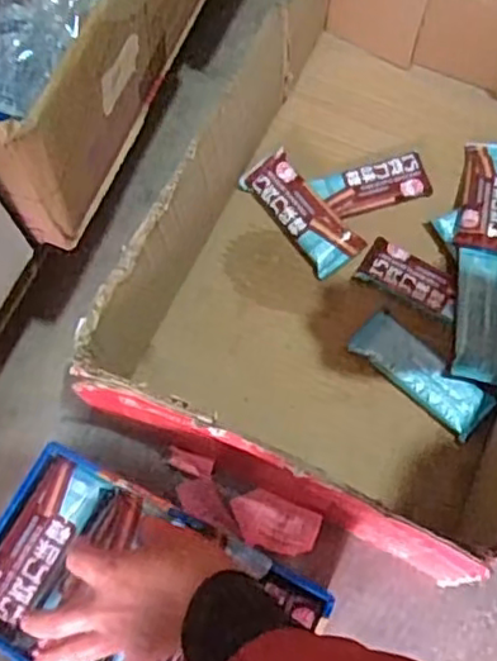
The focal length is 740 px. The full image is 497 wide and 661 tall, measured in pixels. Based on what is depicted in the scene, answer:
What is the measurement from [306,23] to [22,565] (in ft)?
1.883

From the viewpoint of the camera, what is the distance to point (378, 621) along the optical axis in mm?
611

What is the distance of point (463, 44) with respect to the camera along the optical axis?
0.720 metres

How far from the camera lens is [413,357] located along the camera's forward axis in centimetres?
65.7

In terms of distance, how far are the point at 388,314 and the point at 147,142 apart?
0.291 m

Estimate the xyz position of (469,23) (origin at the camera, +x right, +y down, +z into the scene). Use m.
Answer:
(0.211, -0.293, 0.694)

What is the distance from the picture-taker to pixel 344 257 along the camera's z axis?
0.687 m

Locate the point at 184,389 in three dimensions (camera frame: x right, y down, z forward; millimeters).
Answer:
(-57, 52, 671)

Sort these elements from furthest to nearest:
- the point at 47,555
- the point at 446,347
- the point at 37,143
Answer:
the point at 446,347
the point at 47,555
the point at 37,143

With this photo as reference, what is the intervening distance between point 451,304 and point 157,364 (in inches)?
10.72

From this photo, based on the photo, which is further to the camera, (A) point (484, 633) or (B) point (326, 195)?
(B) point (326, 195)

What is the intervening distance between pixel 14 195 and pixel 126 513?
23.8 centimetres

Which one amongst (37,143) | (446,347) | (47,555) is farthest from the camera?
(446,347)

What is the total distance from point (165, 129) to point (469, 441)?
1.388ft

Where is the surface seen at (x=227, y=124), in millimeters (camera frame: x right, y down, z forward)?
(-18, -174, 621)

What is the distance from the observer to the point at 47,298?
68.9 cm

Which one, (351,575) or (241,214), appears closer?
(351,575)

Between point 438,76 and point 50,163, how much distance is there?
50.4 centimetres

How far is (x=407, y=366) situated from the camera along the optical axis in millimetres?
653

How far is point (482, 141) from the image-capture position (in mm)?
734

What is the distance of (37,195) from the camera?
1.427 ft

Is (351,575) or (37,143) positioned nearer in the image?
(37,143)

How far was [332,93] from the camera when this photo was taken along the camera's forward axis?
0.759m
